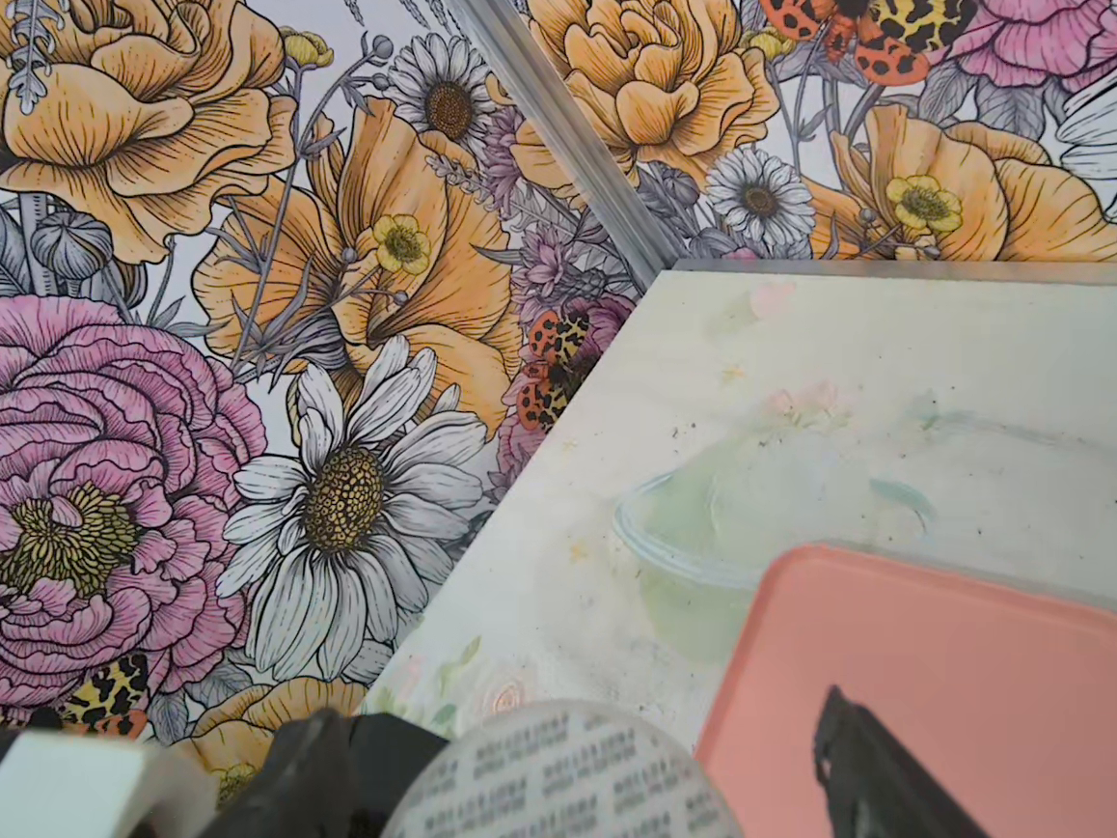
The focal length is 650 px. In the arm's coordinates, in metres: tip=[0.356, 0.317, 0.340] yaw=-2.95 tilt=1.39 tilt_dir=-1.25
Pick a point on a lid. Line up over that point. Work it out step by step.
Lid: at (559, 811)
Where the gripper would land: (592, 732)
Offset right in the image ≈ -0.004 m
Offset up in the image ≈ -0.009 m
Image right, in the arm's axes = (cos(yaw), sin(yaw)) = (cos(-2.95), sin(-2.95)) = (-0.982, -0.190)
Image up, in the arm's axes = (-sin(yaw), cos(yaw)) = (0.190, -0.982)
Move = offset right × image right + offset up × image up = -0.004 × (-0.982, -0.190) + (-0.009) × (0.190, -0.982) = (0.002, 0.010) m
Target = tip + move = (0.356, 0.317) + (0.002, 0.010) = (0.358, 0.327) m
Distance to move = √(0.002² + 0.010²) = 0.010 m
Already lined up (within 0.02 m)? 0.010 < 0.02, so yes
